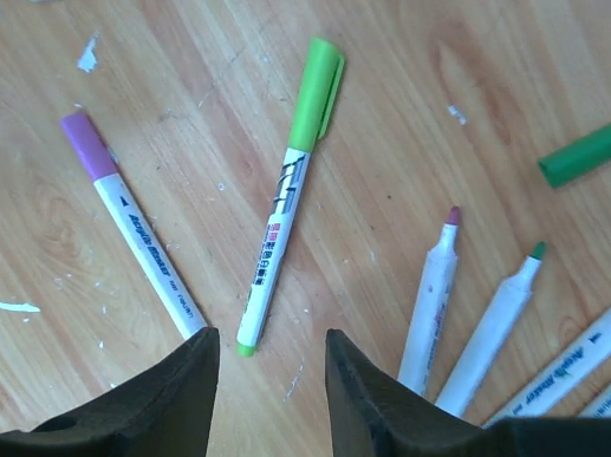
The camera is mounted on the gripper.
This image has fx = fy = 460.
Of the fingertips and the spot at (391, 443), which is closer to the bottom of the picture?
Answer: The spot at (391, 443) is nearer the bottom of the picture than the fingertips.
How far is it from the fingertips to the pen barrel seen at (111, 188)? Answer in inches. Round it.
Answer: It measures 4 in.
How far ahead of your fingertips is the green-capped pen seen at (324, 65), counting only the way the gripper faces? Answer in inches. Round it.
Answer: I'd say 4 in.
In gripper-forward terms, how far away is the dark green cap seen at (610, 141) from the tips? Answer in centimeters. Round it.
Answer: I'd say 6 cm.
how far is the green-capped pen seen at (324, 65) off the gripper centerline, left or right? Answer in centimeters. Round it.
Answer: About 2 cm right.
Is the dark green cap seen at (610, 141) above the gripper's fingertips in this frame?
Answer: Yes.
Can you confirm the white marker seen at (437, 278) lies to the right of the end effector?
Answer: yes
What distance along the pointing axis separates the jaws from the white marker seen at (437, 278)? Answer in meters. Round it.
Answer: Close to 0.04 m.
